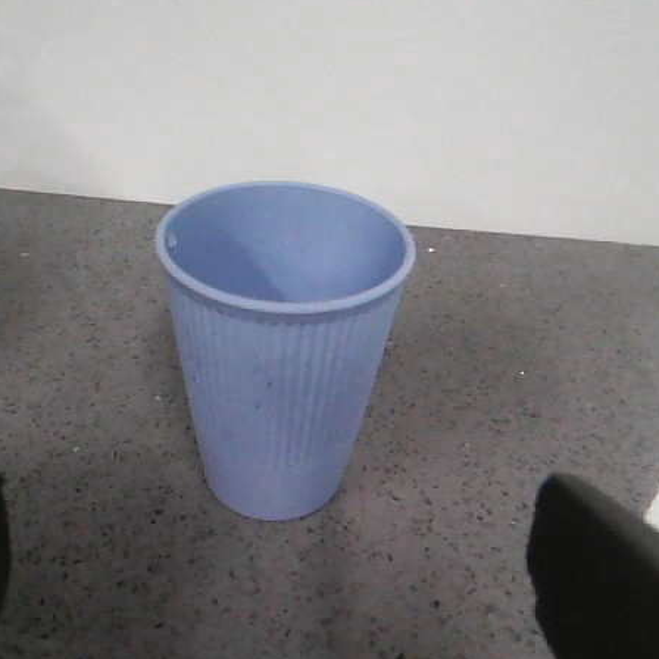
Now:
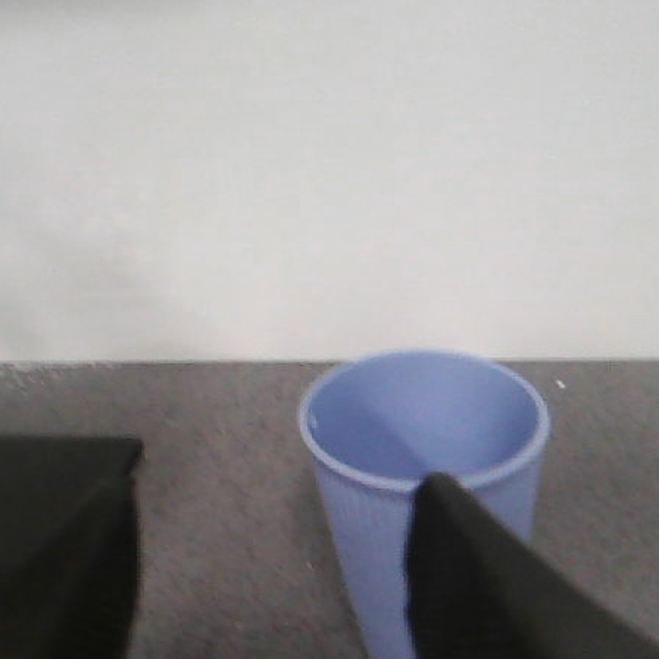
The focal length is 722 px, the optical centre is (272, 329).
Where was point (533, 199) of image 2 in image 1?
[429, 48]
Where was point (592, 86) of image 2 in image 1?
out of view
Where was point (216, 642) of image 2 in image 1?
[51, 465]
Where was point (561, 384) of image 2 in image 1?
[430, 249]
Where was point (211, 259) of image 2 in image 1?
[80, 75]
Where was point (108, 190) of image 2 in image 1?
out of view
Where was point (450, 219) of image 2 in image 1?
[343, 61]
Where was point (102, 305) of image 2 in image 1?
out of view
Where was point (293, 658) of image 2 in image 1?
[130, 482]
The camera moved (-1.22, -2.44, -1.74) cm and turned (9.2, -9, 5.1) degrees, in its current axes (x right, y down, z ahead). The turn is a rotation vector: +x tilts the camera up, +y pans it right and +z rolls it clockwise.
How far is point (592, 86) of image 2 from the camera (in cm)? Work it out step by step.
Same point in image 1: out of view, so can't triangulate
Depth by eye ≈ 38.4 cm
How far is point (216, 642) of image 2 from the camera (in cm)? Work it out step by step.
Same point in image 1: (51, 465)
Lens distortion: small
With the camera's turn undone = (51, 465) rotated by (-9.2, 9, -5.1) degrees = (181, 598)
Disparity in y = 598 − 642 = -44 px
Pixels from centre = 598 − 329 = 269 px
Depth = (focal length × move down − pixels from centre × move ahead) ÷ disparity = (722 × (-2.44) − 269 × (-1.74)) ÷ (-44) = (-1761.68 − (-468.06)) ÷ (-44) = -1293.62 ÷ (-44) = 29.4 cm
